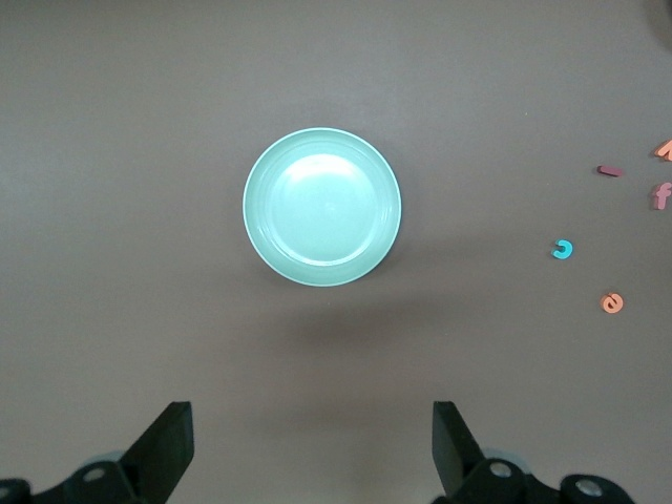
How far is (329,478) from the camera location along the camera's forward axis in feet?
1.98

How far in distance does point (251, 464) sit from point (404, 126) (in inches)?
20.82

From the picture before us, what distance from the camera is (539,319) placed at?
54.6 cm

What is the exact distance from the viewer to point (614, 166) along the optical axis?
0.51 meters

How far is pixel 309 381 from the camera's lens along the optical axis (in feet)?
1.89

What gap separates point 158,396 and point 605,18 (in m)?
0.76

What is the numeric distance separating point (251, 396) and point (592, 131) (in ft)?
1.88

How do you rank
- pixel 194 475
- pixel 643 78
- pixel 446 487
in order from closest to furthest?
1. pixel 446 487
2. pixel 643 78
3. pixel 194 475

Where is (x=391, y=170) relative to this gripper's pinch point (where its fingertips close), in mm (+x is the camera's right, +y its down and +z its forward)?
(73, -167, 330)

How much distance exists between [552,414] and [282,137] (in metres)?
0.53

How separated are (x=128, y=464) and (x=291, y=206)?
1.403 ft

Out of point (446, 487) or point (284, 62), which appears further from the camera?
point (284, 62)

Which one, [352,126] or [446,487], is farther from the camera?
[352,126]

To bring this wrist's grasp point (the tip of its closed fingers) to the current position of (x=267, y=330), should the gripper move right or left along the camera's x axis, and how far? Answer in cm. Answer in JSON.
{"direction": "left", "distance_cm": 9.0}

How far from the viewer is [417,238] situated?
533mm

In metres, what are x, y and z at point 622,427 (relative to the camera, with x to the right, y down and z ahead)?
(0.400, 0.242, 0.570)

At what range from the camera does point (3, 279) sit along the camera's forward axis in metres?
0.57

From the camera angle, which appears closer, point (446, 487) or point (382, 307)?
point (446, 487)

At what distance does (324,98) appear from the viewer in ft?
1.66

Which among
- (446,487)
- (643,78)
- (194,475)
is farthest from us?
(194,475)

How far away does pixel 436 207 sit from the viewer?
1.721 feet

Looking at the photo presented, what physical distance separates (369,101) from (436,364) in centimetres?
36.1

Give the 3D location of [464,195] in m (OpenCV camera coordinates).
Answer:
(0.161, -0.078, 0.521)

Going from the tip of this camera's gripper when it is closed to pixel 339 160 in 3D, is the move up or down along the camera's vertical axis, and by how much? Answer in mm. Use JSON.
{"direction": "up", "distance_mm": 183}

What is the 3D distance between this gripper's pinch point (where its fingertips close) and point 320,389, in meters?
0.43

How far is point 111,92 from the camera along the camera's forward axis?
1.688 feet

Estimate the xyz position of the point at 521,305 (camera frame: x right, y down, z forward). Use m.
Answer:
(0.244, 0.065, 0.544)
